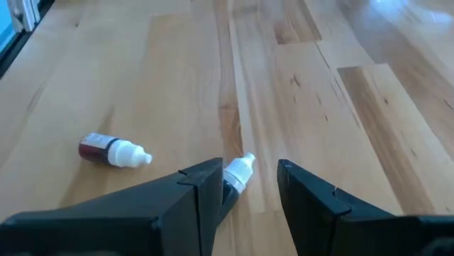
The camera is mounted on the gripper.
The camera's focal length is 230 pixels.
If this photo were printed as a transparency, would the bottle seen at x=106, y=149 appear on the right or left when viewed face-down?
A) left
B) right
B)
If the bottle seen at x=106, y=149 and the white cap seen at x=238, y=171 are sorted by x with reverse=False, which ends up last, the white cap seen at x=238, y=171 or the bottle seen at x=106, y=149?
A) the bottle
B) the white cap
B)
